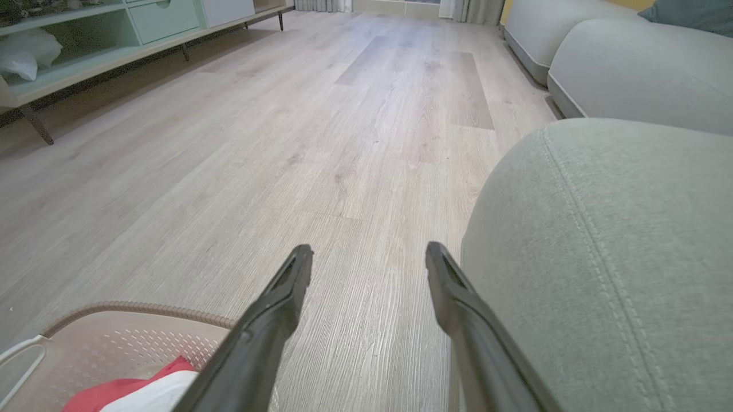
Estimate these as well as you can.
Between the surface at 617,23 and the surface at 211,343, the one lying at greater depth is the surface at 617,23.
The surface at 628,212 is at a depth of 20.3 centimeters.
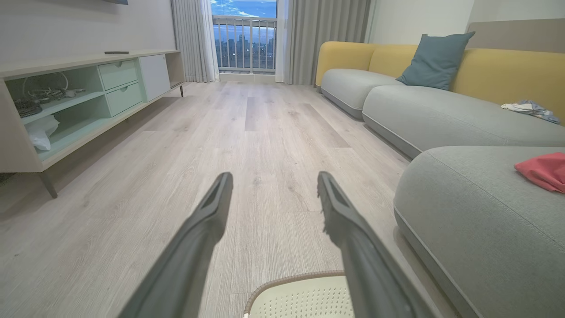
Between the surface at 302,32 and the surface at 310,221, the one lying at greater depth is the surface at 302,32.
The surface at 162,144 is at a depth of 136.2 centimeters.
